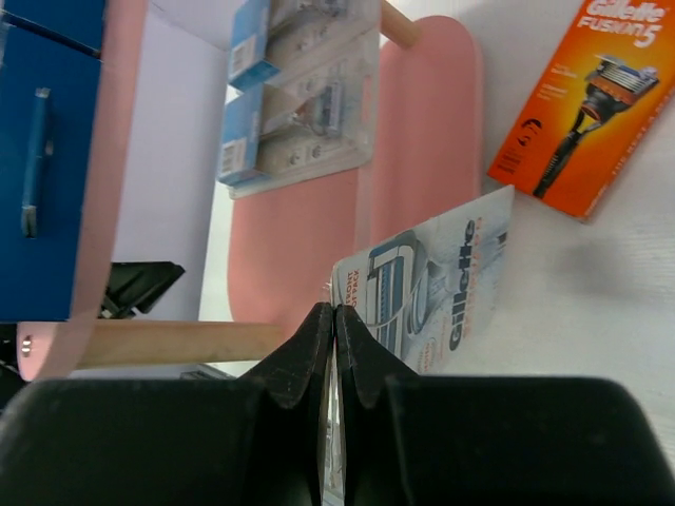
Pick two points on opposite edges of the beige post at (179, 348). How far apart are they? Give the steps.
Real size ≈ 2.7 cm
Edge pixels: (178, 322), (180, 363)
Apparent size = √((180 - 178)² + (363 - 322)²) = 41 px
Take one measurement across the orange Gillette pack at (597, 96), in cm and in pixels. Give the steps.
Real size ≈ 10.0 cm
Edge pixels: (546, 67), (649, 126)
Apparent size = √((649 - 546)² + (126 - 67)²) = 119 px
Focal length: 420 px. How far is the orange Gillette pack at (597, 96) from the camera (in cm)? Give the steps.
Depth = focal length · real size / apparent size = 420 · 10.0 / 119 = 35.3 cm
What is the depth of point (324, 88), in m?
0.32
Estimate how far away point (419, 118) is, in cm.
46.7
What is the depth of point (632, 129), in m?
0.32
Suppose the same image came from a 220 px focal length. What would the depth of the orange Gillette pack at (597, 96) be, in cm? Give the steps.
Depth = focal length · real size / apparent size = 220 · 10.0 / 119 = 18.5 cm
